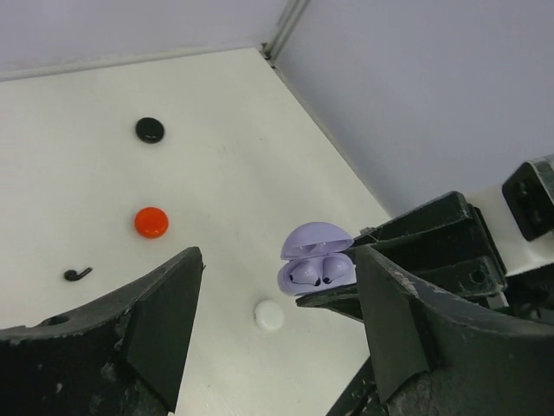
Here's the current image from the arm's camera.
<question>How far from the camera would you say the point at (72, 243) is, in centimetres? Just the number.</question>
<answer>45.3</answer>
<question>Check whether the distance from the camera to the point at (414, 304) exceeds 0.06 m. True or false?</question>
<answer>True.</answer>
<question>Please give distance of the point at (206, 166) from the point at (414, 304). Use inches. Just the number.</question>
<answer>22.3</answer>
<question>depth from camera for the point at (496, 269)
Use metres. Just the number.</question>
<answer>0.208</answer>
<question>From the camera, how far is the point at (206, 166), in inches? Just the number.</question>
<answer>24.2</answer>
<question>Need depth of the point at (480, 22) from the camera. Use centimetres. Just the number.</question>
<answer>59.0</answer>
